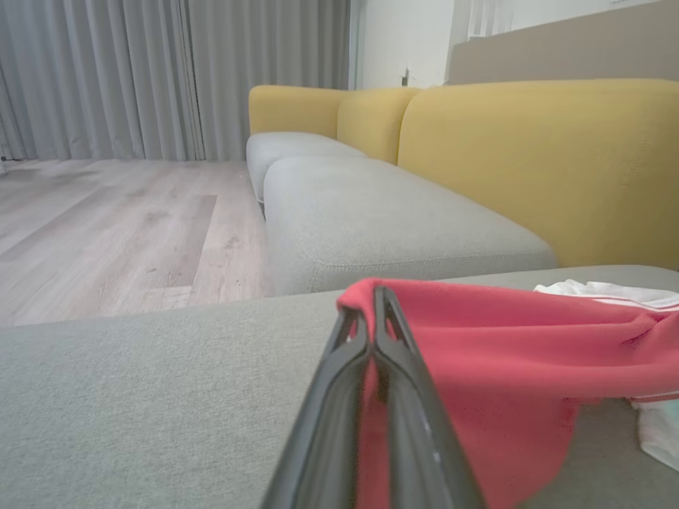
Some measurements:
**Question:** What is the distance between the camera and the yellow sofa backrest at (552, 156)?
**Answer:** 77.1 cm

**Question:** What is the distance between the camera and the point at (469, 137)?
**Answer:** 108.6 cm

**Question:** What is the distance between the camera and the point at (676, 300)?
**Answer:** 32.6 cm

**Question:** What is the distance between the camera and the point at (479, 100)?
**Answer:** 105.7 cm

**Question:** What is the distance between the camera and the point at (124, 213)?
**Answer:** 185.4 cm

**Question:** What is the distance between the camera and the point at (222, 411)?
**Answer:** 23.9 cm

